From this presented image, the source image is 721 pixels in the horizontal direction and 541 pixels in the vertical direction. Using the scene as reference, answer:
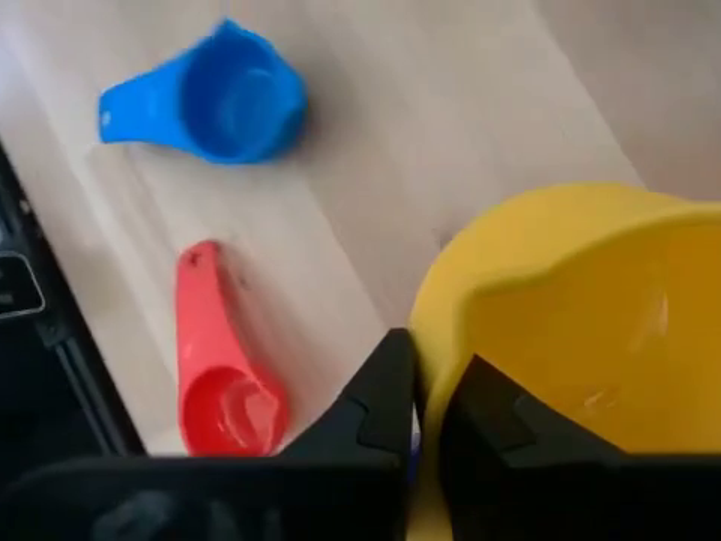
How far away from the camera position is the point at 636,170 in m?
0.194

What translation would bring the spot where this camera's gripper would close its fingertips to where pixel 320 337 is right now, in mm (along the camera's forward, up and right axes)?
(138, -16, -35)

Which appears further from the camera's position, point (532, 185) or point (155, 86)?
point (155, 86)

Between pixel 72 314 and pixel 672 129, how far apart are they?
353 millimetres

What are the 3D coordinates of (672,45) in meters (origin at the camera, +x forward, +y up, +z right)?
(0.189, 0.091, 0.127)

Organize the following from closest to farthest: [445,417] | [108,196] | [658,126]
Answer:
[445,417] < [658,126] < [108,196]

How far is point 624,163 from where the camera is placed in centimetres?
19.5

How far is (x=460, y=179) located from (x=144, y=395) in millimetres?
230

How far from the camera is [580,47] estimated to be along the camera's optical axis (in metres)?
0.201

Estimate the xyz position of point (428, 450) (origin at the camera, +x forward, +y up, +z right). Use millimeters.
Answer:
(76, -29, 11)

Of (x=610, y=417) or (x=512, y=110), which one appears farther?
(x=512, y=110)

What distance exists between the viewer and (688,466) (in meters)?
0.033

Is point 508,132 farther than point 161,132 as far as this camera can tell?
No

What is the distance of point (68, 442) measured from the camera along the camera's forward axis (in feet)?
1.133

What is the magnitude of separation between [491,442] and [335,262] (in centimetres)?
18.7

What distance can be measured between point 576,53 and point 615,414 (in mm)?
156

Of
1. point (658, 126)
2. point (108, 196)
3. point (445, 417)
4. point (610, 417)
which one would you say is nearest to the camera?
point (445, 417)

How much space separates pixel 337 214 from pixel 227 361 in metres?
0.097

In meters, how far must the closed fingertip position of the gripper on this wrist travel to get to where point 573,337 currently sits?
0.040

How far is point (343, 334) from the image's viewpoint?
0.242 meters

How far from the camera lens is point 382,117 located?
9.17 inches

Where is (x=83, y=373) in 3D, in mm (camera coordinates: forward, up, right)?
(323, -68, -183)

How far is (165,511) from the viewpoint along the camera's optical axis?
0.112ft

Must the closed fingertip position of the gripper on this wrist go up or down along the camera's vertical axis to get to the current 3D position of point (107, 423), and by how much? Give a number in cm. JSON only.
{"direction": "down", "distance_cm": 8.1}

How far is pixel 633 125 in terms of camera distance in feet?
0.637

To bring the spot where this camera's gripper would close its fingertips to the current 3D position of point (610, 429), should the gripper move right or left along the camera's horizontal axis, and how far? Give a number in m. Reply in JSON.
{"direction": "right", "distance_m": 0.049}

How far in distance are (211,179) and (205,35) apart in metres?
0.082
